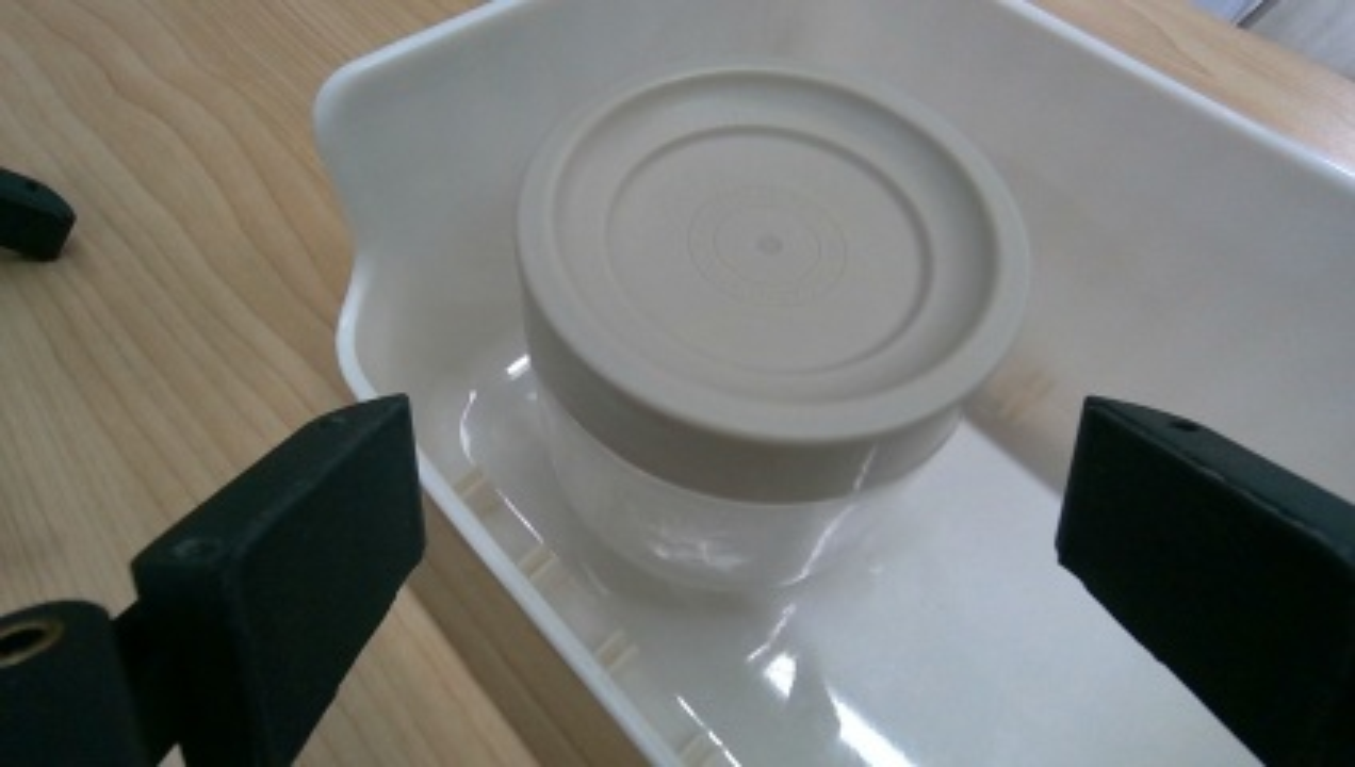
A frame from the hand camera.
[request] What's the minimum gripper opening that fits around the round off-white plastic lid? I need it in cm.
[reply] 7.4
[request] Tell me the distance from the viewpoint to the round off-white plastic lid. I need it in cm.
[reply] 11.0
